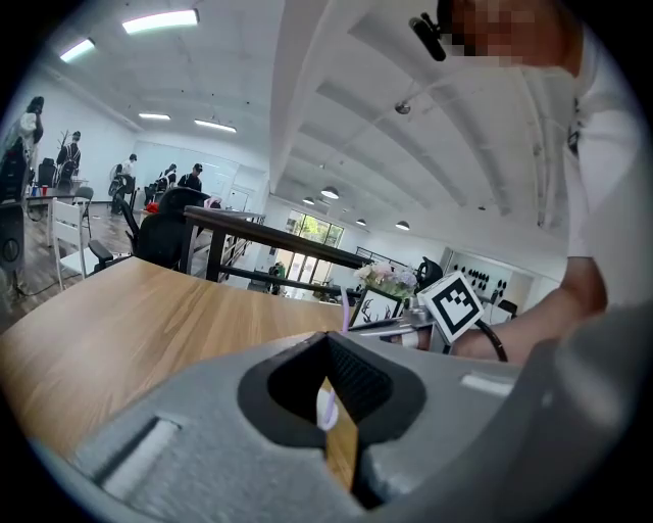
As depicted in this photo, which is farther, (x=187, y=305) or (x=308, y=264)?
(x=308, y=264)

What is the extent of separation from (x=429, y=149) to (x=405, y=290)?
4210mm

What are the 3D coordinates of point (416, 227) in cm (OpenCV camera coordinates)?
(389.4, -139.1, 604.5)

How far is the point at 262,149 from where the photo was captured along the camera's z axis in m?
4.07

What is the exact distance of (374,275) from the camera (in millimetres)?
582

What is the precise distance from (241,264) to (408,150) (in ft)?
14.84

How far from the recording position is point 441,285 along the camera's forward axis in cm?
16.2

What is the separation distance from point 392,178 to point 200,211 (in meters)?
5.72

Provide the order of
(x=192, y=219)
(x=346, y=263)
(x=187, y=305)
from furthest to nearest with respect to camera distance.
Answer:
(x=346, y=263)
(x=192, y=219)
(x=187, y=305)

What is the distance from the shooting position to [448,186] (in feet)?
12.56

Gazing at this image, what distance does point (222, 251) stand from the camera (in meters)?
0.64

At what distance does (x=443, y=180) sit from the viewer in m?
3.67

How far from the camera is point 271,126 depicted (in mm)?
1517

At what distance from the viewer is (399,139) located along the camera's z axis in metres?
2.89

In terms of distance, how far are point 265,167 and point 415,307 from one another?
5565 mm

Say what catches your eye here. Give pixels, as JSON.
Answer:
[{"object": "cup", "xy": [328, 409]}]

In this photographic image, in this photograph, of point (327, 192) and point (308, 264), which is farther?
point (308, 264)

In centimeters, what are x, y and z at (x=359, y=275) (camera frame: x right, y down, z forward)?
(12.9, 6.2, 59.2)
